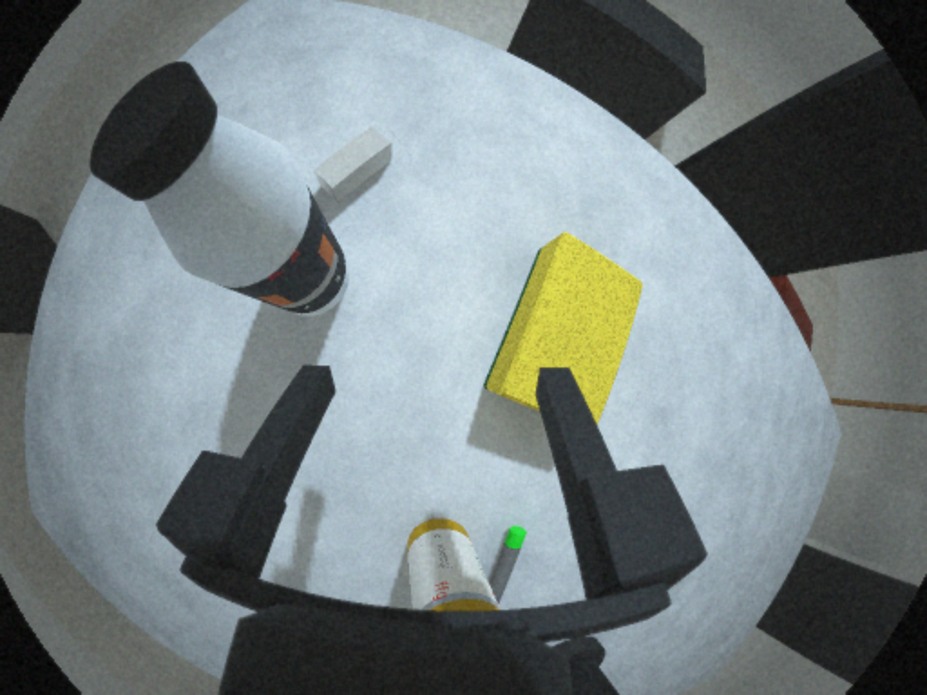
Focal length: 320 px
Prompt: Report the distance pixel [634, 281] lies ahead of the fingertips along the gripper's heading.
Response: 9 centimeters forward.

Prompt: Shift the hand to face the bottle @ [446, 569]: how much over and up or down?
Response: Correction is 0 centimeters to the right and 11 centimeters down.

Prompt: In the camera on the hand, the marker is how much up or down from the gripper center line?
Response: It's 17 centimeters down.

